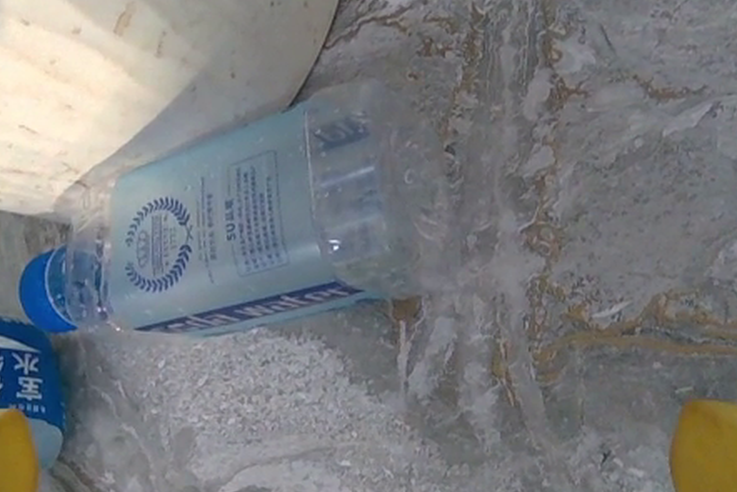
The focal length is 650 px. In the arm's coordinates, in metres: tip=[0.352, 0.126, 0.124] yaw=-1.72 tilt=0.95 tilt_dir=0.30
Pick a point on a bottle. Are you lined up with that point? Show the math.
Bottle: pixel (305, 209)
Going straight down, the gripper lands at: (554, 442)
Gap right in the image ≈ -0.041 m
Gap up in the image ≈ 0.059 m
Image right, in the arm's axes = (cos(yaw), sin(yaw)) = (cos(-1.72), sin(-1.72)) = (-0.149, -0.989)
Image up, in the arm's axes = (-sin(yaw), cos(yaw)) = (0.989, -0.149)
Move = gap right × image right + gap up × image up = -0.041 × (-0.149, -0.989) + 0.059 × (0.989, -0.149) = (0.064, 0.032) m
Target = tip + move = (0.352, 0.126) + (0.064, 0.032) = (0.416, 0.158) m
Length of the move = √(0.064² + 0.032²) = 0.072 m
Lined up (within 0.02 m)? 0.072 ≥ 0.02, so no
